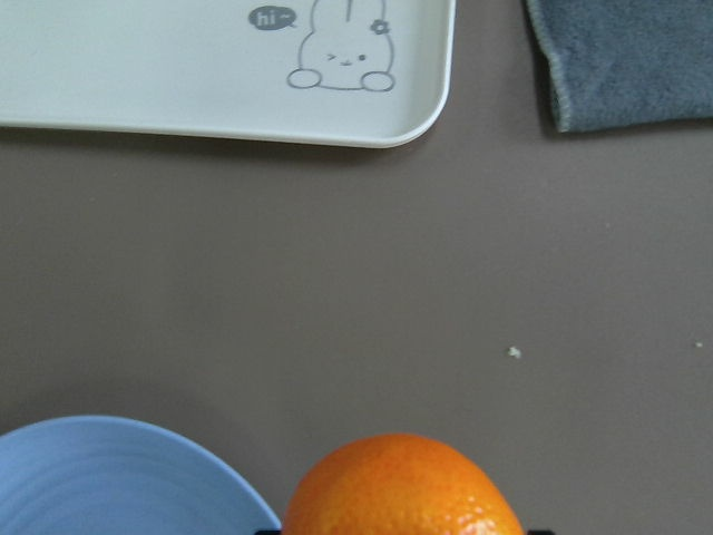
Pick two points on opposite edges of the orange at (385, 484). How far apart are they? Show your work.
Actual span ≈ 5.5 cm
Edges: (299, 484), (492, 484)
Apparent span = 492 - 299 = 193 px
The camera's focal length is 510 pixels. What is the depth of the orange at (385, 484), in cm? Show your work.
Depth = focal length · actual span / apparent span = 510 · 5.5 / 193 = 14.5 cm
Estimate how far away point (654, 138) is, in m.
0.261
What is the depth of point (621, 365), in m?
0.244
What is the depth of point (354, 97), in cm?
28.1
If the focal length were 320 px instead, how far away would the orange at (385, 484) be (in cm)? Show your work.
Depth = focal length · actual span / apparent span = 320 · 5.5 / 193 = 9.1 cm
